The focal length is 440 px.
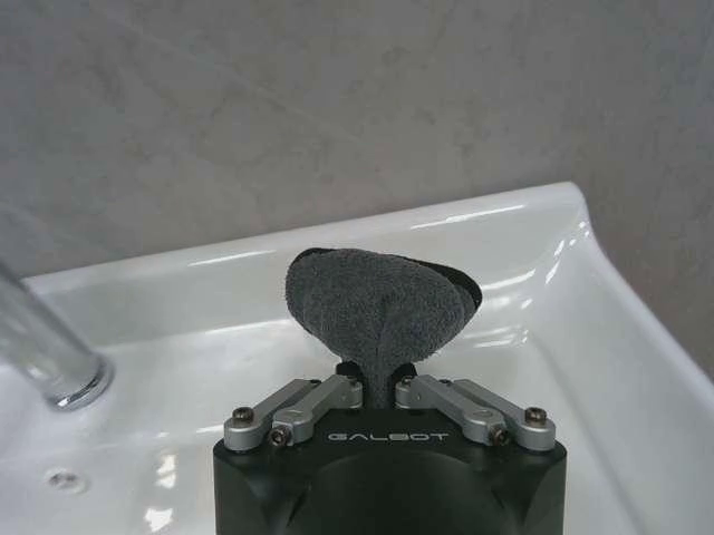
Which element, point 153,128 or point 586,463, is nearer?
point 586,463

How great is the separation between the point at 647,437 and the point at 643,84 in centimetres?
22.7

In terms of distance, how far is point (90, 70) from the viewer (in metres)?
0.263

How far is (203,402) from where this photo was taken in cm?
32.0

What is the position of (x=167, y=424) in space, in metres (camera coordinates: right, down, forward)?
(-0.133, 0.112, 0.312)

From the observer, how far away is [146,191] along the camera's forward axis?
0.317 m

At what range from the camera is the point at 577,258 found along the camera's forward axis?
30.2 centimetres

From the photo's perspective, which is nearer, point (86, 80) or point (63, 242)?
point (86, 80)

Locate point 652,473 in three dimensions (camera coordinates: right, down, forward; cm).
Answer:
(15.1, 10.2, 21.6)

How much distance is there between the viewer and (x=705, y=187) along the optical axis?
34.6 cm

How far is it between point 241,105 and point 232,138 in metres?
0.024

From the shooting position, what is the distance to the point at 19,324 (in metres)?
0.281

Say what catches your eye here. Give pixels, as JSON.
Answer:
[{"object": "dark grey towel", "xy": [374, 304]}]

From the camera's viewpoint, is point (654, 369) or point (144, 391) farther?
point (144, 391)

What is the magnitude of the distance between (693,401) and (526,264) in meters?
0.138

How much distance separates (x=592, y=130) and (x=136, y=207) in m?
0.339

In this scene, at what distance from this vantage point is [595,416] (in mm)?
249

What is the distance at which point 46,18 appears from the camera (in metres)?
0.244
